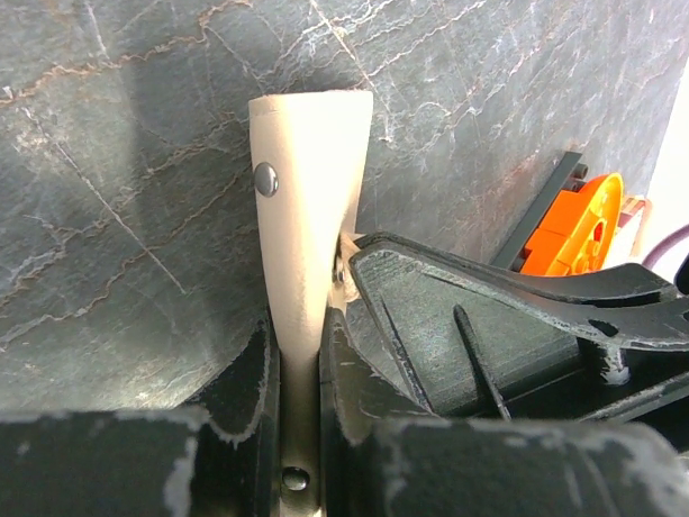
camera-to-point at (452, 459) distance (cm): 3.2
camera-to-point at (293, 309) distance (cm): 10.3
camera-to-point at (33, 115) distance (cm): 9.2
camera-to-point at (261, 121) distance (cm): 9.3
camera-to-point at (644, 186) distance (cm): 52.5
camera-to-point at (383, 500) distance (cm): 3.1
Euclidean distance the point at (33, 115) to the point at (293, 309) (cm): 6.6
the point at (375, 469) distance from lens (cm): 3.2
